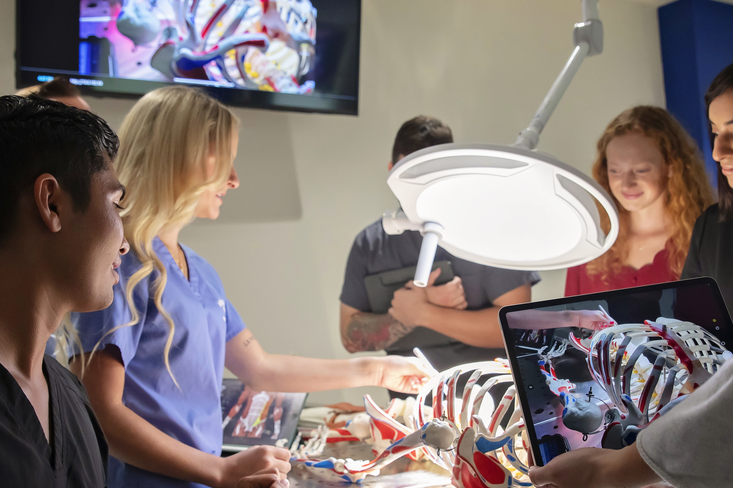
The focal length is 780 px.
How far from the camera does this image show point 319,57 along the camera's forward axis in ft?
10.6

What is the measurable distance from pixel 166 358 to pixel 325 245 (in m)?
2.05

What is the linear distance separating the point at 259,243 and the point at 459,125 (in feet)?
3.85

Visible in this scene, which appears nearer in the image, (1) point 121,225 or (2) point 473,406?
(1) point 121,225

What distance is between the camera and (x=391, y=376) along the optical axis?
1.78 metres

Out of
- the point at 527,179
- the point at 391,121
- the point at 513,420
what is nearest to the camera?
the point at 527,179

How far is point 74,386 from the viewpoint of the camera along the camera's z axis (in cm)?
114

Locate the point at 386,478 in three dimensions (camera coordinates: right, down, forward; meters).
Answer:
(0.03, 0.41, 1.36)

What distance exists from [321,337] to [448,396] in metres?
2.02

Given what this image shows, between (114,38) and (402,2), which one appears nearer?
(114,38)

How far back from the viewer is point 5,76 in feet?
9.38

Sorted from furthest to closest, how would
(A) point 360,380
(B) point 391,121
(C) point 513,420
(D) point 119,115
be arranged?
(B) point 391,121, (D) point 119,115, (A) point 360,380, (C) point 513,420

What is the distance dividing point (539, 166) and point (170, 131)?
824 mm

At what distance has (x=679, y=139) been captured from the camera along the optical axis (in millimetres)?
2361

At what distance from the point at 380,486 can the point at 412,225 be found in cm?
45

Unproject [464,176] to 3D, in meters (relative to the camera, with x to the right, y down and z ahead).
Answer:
(0.14, -0.09, 1.09)

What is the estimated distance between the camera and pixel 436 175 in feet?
3.55

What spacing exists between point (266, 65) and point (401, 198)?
2.09 m

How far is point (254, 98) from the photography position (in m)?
3.10

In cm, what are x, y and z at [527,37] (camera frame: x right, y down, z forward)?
(82, -105, 400)

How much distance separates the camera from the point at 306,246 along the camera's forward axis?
338cm

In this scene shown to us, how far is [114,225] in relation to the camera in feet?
3.42

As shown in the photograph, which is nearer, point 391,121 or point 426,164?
point 426,164
